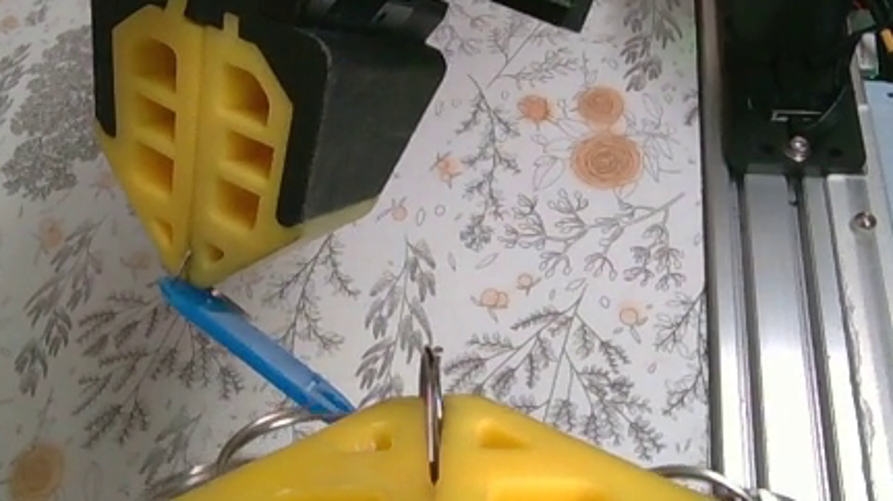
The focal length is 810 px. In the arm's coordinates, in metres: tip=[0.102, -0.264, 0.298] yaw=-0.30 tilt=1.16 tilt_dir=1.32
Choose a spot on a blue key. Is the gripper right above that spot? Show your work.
Blue key: pixel (251, 346)
Spot straight below the gripper: below the picture
Error right in the picture ≈ -0.042 m
Error up in the picture ≈ 0.039 m
Picture right, in the arm's axes = (cos(yaw), sin(yaw)) = (cos(-0.30), sin(-0.30)) = (0.955, -0.296)
Picture up, in the arm's axes = (-sin(yaw), cos(yaw)) = (0.296, 0.955)
Move = error right × picture right + error up × picture up = -0.042 × (0.955, -0.296) + 0.039 × (0.296, 0.955) = (-0.029, 0.050) m
Target = tip + move = (0.102, -0.264) + (-0.029, 0.050) = (0.073, -0.214) m
Distance to move = √((-0.029)² + 0.050²) = 0.058 m
Lined up (within 0.02 m)? 0.058 ≥ 0.02, so no
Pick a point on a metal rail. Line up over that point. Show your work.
Metal rail: pixel (807, 266)
Spot straight below the gripper: below the picture
Error right in the picture ≈ 0.156 m
Error up in the picture ≈ 0.180 m
Picture right, in the arm's axes = (cos(yaw), sin(yaw)) = (cos(-0.30), sin(-0.30)) = (0.955, -0.296)
Picture up, in the arm's axes = (-sin(yaw), cos(yaw)) = (0.296, 0.955)
Move = error right × picture right + error up × picture up = 0.156 × (0.955, -0.296) + 0.180 × (0.296, 0.955) = (0.202, 0.126) m
Target = tip + move = (0.102, -0.264) + (0.202, 0.126) = (0.304, -0.138) m
Distance to move = √(0.202² + 0.126²) = 0.238 m
Lined up to begin with (within 0.02 m)? 0.238 ≥ 0.02, so no
